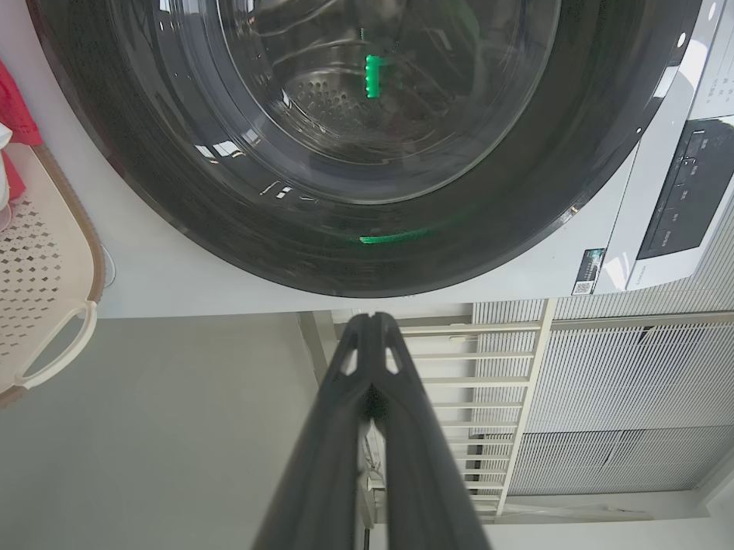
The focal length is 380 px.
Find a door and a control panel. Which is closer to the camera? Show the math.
Door: at (377, 93), depth ≈ 38.6 cm
Control panel: at (696, 186), depth ≈ 46.3 cm
Comparison: 38.6 < 46.3
Answer: door
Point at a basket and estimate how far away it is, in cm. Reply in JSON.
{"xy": [28, 302], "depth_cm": 42.6}
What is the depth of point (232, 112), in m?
0.387
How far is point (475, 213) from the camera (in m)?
0.395
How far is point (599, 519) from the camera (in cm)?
206.8
